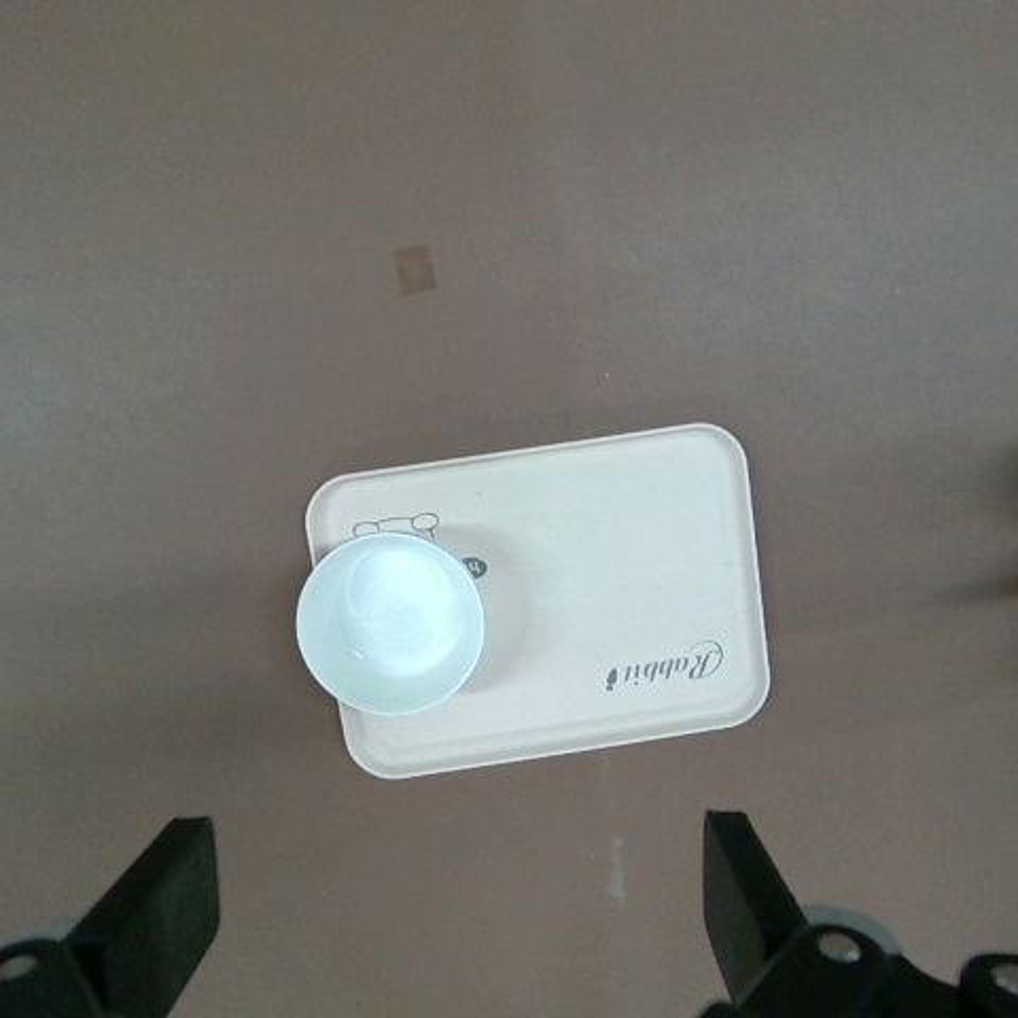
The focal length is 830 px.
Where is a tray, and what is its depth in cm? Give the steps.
Location: (605, 550)
Edges: (519, 449), (564, 751)
Apparent size = √((564 - 519)² + (751 - 449)²) = 305 px
Actual size ≈ 22.1 cm
Depth = focal length · actual size / apparent size = 830 · 22.1 / 305 = 60.1 cm
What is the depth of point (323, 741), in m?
0.59
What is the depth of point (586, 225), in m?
0.55
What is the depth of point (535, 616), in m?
0.58
